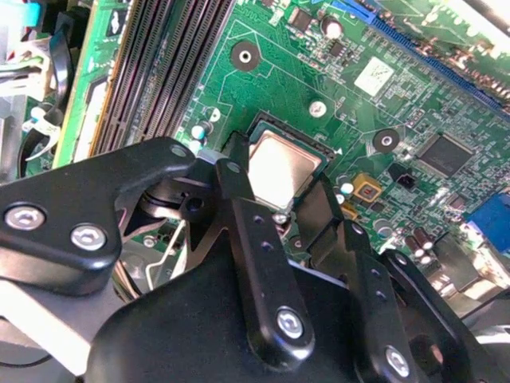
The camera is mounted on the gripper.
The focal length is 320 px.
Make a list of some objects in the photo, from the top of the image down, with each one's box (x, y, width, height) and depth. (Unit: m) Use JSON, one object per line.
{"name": "green computer motherboard", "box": [54, 0, 456, 251], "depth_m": 0.142}
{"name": "green RAM module", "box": [53, 0, 78, 168], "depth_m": 0.100}

